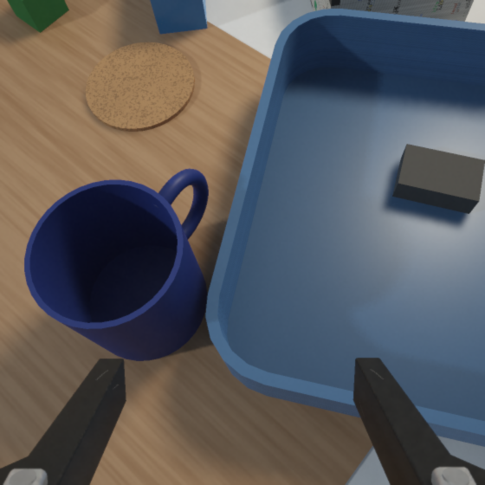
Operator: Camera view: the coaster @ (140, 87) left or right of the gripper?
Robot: Left
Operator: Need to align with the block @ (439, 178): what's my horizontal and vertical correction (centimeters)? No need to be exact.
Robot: Right: 14 centimetres and up: 4 centimetres
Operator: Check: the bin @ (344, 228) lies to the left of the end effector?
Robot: Nope
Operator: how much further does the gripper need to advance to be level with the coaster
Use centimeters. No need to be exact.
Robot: About 29 centimetres
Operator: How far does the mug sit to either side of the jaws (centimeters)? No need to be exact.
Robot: Left: 8 centimetres
